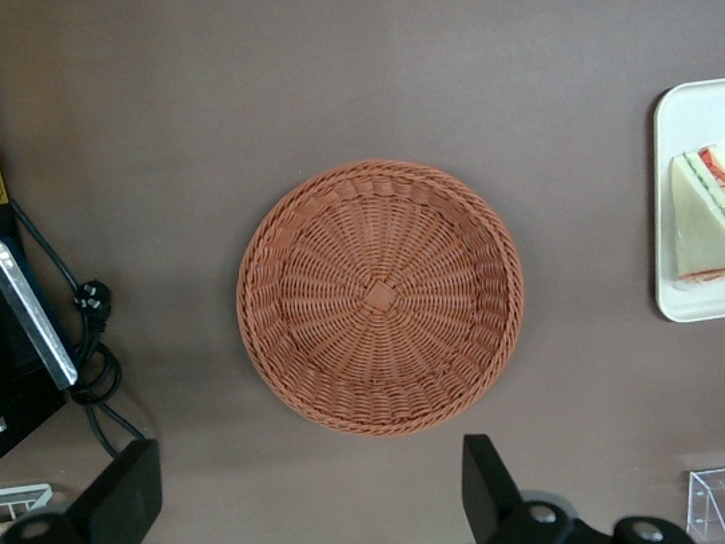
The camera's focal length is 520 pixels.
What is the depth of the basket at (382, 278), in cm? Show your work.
Real size ≈ 29.3 cm
Edges: (238, 298), (522, 298)
Apparent size = 522 − 238 = 284 px
Distance from the camera = focal length × real size ÷ apparent size = 520 × 29.3 ÷ 284 = 53.6 cm
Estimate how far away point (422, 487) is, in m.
0.638
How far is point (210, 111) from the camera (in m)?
0.536
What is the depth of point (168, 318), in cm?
58.1
